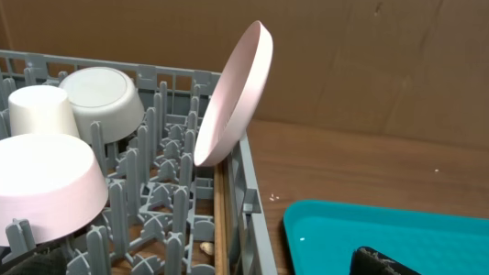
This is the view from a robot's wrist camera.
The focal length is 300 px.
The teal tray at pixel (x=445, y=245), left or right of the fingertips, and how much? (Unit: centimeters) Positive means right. 27.5
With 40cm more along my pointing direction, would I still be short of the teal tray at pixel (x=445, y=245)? no
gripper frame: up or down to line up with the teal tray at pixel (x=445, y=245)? down
